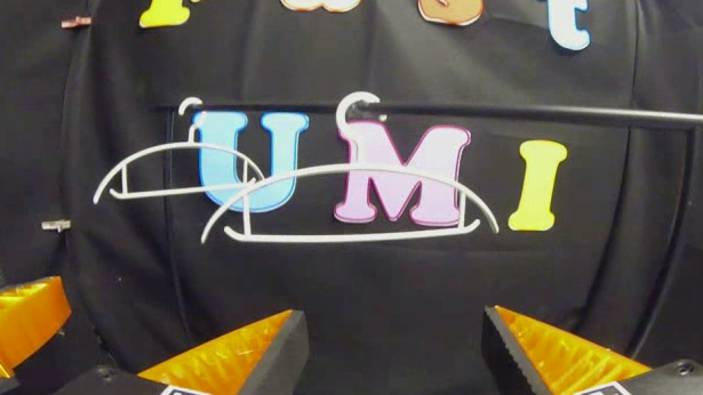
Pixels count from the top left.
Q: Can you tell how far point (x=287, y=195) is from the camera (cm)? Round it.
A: That's 96 cm.
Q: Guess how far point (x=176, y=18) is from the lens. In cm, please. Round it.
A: Point (x=176, y=18) sits about 86 cm away.
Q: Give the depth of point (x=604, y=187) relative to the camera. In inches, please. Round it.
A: 38 in or so.
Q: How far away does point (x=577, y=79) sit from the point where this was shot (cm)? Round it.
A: 89 cm from the camera.
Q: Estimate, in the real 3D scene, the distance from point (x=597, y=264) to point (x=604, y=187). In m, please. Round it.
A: Around 0.30 m, point to point.
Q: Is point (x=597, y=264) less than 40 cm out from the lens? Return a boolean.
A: false
